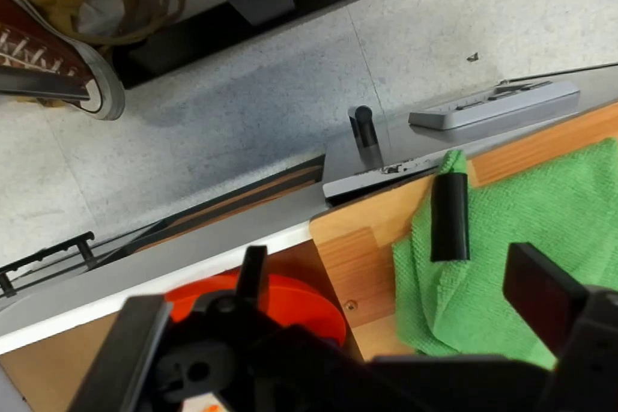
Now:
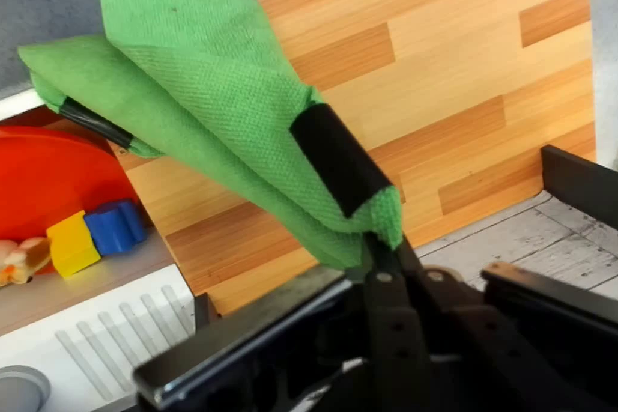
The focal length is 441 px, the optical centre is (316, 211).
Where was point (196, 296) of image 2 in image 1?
out of view
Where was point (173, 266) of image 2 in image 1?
out of view
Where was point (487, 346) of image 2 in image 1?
on the gripper
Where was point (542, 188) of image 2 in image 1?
out of view
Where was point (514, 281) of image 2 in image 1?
on the gripper
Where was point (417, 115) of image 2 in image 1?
out of view
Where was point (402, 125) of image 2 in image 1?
out of view
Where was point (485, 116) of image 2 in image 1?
out of view
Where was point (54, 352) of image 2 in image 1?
out of view
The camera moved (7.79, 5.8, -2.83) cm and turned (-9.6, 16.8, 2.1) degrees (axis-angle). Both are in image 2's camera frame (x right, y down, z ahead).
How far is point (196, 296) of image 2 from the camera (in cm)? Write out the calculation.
In image 1: out of view, so can't triangulate
Depth: about 38.3 cm
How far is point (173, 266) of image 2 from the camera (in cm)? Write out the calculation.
In image 1: out of view, so can't triangulate
Depth: about 37.1 cm
